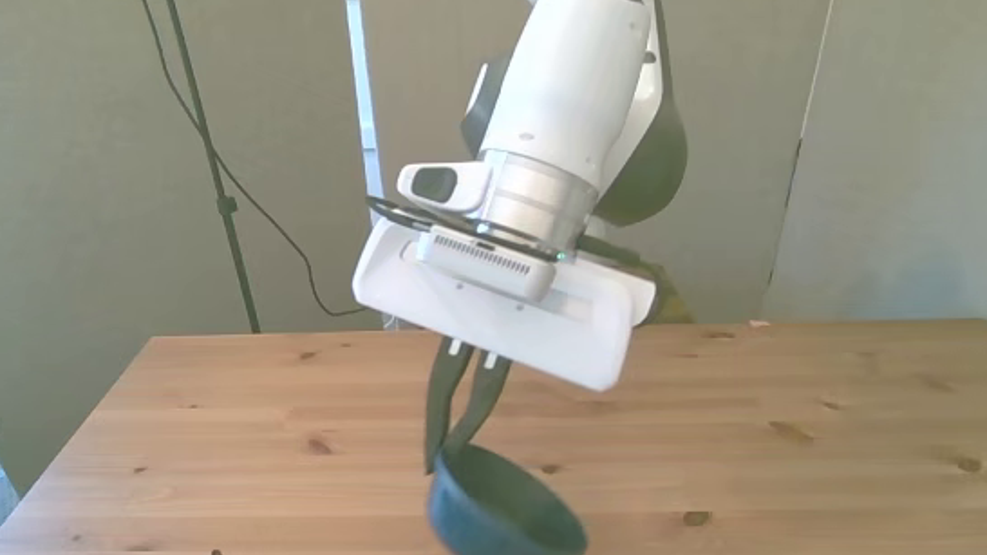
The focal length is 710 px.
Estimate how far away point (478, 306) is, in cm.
48.2
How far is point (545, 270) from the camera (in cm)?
47.0
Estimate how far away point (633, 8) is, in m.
0.443
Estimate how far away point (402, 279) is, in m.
0.496
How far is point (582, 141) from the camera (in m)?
0.450
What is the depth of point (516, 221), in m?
0.449
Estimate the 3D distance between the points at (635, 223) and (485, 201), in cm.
17.2
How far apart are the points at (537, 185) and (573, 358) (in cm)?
11.4
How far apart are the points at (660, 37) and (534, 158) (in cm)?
26.8
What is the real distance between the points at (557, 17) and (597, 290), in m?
0.172
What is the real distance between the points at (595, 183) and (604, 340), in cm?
10.4
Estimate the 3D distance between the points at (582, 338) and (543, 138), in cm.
13.0
